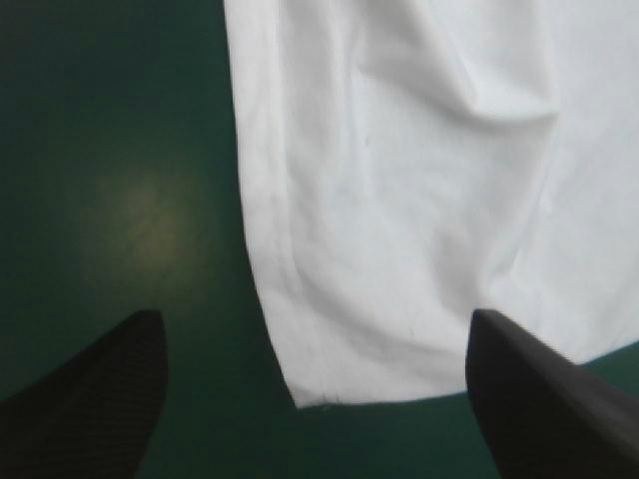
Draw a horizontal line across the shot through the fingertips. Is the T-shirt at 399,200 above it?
yes

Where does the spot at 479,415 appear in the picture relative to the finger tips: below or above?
below

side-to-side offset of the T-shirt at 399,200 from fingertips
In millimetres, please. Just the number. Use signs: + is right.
+37

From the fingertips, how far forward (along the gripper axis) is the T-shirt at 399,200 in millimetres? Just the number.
108

